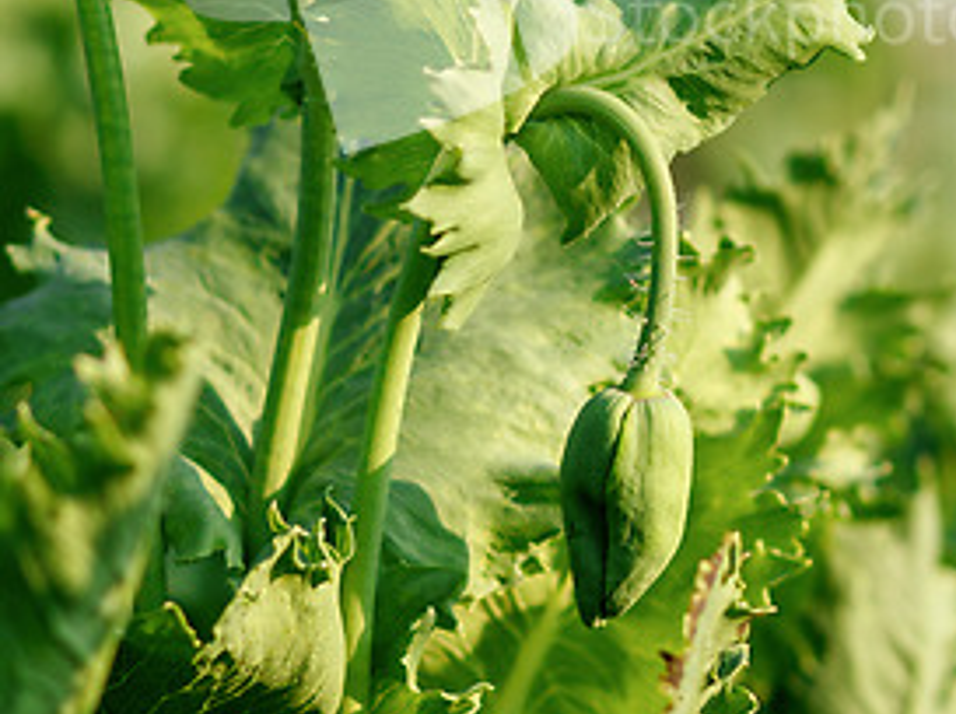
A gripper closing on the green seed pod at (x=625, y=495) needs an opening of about 1.3 cm.
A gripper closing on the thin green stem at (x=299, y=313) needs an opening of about 0.5 cm.
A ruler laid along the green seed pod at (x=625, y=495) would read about 2.4 cm.
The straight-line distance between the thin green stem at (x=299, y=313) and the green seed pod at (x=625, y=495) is 4.9 cm.
